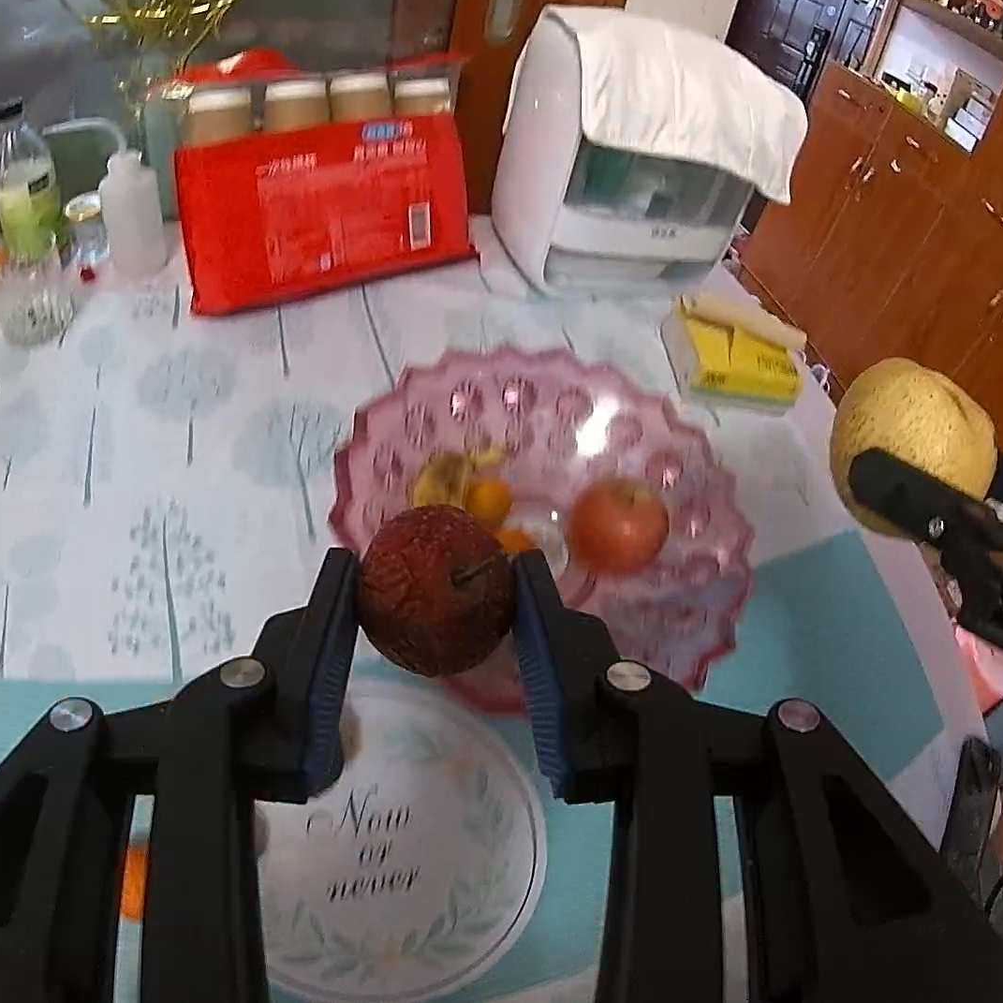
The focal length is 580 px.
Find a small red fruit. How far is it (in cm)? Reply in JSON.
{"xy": [618, 520], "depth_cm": 34.6}
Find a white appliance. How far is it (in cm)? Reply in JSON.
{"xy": [640, 143], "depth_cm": 42.2}
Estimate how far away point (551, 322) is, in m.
0.562
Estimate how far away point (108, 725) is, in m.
0.065
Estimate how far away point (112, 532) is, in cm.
35.1
